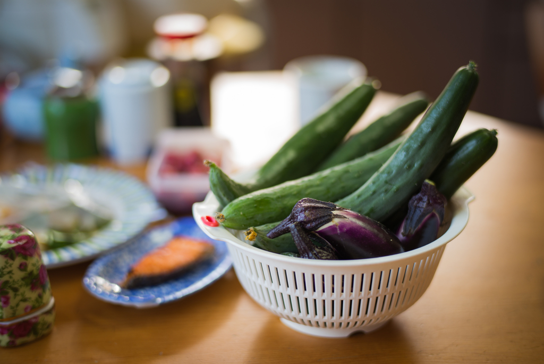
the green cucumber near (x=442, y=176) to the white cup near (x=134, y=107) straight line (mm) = 503
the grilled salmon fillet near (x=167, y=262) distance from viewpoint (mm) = 685
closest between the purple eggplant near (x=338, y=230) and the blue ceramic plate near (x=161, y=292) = purple eggplant
